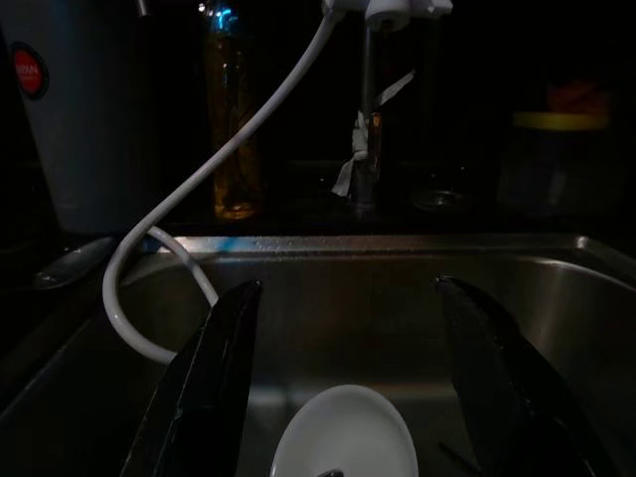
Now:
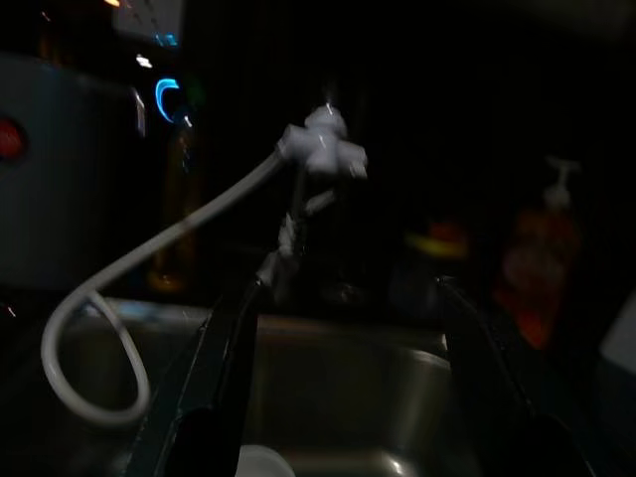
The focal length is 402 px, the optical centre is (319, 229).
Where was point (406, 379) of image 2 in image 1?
[532, 292]
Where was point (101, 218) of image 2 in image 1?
[149, 147]
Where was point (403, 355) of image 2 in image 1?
[526, 264]
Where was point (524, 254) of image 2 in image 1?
out of view
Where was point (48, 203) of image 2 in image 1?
[86, 137]
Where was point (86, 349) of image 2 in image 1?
[161, 290]
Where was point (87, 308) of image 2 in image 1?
[154, 246]
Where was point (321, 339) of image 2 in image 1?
[418, 255]
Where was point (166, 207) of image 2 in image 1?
[215, 124]
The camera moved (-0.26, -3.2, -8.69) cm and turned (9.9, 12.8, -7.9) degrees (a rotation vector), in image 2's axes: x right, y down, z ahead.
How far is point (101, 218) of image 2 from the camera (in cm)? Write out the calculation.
In image 1: (149, 147)
Lens distortion: small
Corrected for the turn = (149, 147) rotated by (-9.9, -12.8, 7.9) degrees = (47, 181)
Parallax in x = 47 - 101 = -54 px
Pixels from centre = 47 - 319 = -272 px
Depth = (focal length · move right - pixels from centre · move ahead) / parallax = (402 · (-0.26) - (-272) · (-8.69)) / (-54) = (-104.52 - 2363.68) / (-54) = -2468.2 / (-54) = 45.7 cm
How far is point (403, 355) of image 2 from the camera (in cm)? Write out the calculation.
In image 1: (526, 264)
Lens distortion: small
Corrected for the turn = (526, 264) rotated by (-9.9, -12.8, 7.9) degrees = (417, 351)
Parallax in x = 417 - 403 = 14 px
Pixels from centre = 417 - 319 = 98 px
Depth = (focal length · move right - pixels from centre · move ahead) / parallax = (402 · (-0.26) - 98 · (-8.69)) / 14 = (-104.52 - (-851.62)) / 14 = 747.1 / 14 = 53.4 cm
